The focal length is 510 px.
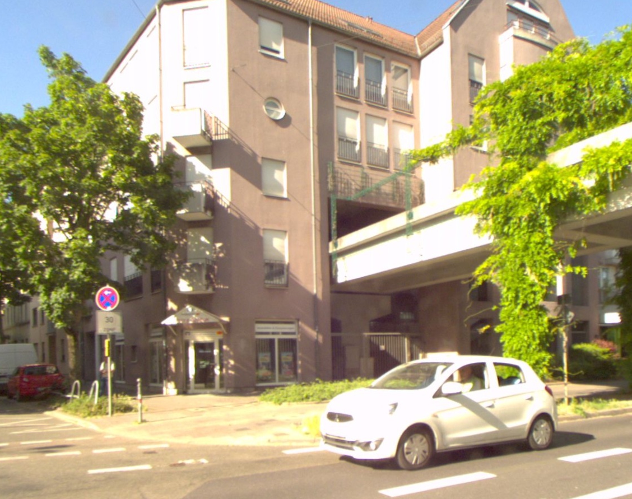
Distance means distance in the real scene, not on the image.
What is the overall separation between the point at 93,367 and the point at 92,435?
767 inches

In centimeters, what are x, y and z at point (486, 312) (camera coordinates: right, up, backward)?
(769, -290, -2287)

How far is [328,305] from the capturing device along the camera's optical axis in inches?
833

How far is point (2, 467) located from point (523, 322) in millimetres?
11060

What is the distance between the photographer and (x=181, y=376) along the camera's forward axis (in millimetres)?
19111

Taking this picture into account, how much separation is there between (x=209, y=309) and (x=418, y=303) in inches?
518

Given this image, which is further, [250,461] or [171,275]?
[171,275]

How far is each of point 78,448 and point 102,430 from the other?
7.51 ft

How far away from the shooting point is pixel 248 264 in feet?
65.0

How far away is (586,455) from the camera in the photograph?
772 cm

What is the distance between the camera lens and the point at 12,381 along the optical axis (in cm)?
2059

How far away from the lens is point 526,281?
12272 millimetres

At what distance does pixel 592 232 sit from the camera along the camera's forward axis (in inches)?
504

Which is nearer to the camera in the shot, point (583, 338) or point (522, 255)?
point (522, 255)

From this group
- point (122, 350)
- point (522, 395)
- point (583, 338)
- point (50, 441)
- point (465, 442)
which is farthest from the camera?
point (583, 338)

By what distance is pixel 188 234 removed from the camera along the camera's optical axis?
20.1 m

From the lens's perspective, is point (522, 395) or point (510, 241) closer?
point (522, 395)

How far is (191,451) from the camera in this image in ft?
28.6

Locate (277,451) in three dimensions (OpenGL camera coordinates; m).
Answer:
(-0.69, -3.50, -8.40)

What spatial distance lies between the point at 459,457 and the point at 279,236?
15.1 meters

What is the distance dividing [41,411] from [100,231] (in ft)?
21.9

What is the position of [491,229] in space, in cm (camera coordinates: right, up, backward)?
(449, 45, -1330)

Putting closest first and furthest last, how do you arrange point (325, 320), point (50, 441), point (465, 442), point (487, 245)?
point (465, 442), point (50, 441), point (487, 245), point (325, 320)
